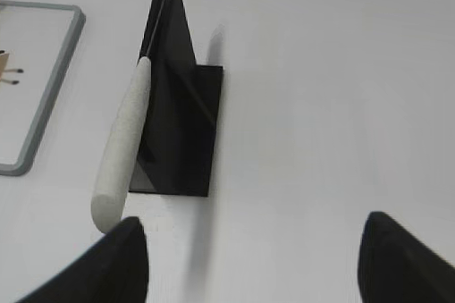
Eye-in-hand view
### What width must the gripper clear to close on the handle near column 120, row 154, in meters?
0.019m

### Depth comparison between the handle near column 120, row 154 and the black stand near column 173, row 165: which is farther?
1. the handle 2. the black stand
2

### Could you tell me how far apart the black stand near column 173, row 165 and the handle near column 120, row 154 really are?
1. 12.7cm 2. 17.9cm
1

